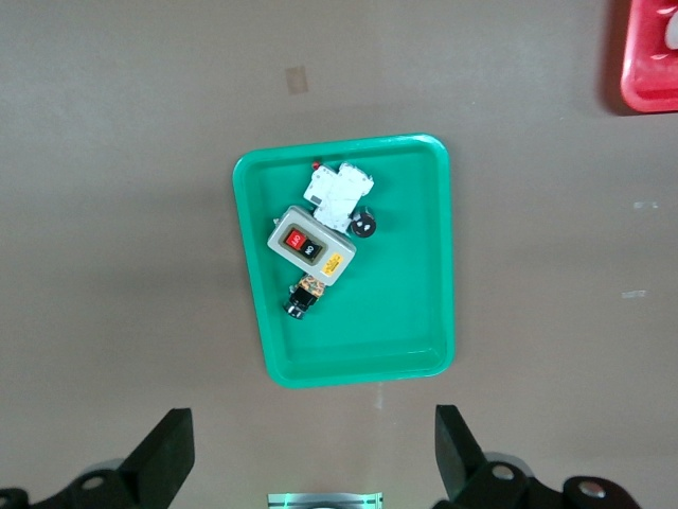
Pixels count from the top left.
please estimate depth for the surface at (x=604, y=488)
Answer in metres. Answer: 0.093
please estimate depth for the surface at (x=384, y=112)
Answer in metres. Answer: 0.501
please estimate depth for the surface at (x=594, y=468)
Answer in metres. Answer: 0.667
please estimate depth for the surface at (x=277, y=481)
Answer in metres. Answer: 0.677
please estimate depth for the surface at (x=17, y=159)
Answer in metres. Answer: 0.518
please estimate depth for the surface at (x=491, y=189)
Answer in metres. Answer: 0.530
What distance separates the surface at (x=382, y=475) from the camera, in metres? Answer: 0.672
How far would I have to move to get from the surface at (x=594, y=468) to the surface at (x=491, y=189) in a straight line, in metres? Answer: 0.506
